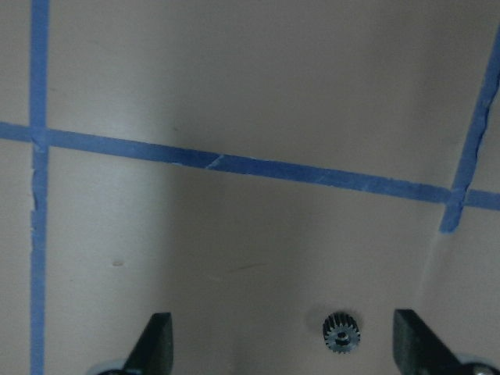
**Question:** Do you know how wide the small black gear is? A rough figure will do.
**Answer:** 2 centimeters

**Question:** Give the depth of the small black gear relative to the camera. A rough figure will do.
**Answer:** 22 centimeters

